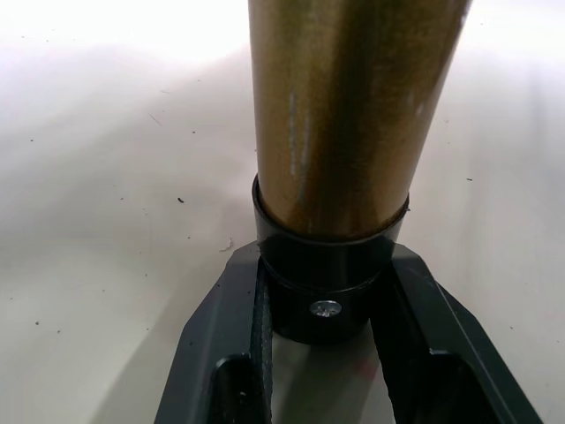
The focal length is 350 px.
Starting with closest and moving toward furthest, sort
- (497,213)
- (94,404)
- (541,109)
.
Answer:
(94,404) < (497,213) < (541,109)

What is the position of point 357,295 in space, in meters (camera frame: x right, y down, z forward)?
(0.016, 0.018, 0.073)

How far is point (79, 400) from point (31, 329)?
24mm

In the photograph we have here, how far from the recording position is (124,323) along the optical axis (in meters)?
0.091

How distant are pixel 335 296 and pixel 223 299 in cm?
2.2

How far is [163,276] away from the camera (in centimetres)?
10.1

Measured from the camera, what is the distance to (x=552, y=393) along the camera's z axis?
0.275ft

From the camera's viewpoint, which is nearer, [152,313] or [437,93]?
[437,93]

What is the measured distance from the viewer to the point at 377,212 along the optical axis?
6.0 centimetres

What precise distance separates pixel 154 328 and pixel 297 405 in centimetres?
4.1

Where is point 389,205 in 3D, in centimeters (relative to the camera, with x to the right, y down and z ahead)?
(1.9, -0.1, 6.1)

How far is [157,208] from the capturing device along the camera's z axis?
11.8 cm

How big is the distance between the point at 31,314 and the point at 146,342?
33 millimetres

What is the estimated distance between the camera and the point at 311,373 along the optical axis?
8.6cm

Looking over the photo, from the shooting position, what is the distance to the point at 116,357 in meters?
0.086

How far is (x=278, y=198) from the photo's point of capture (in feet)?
0.203

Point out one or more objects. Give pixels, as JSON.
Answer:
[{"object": "amber barrel", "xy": [349, 106]}]

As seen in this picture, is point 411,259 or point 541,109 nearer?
point 411,259
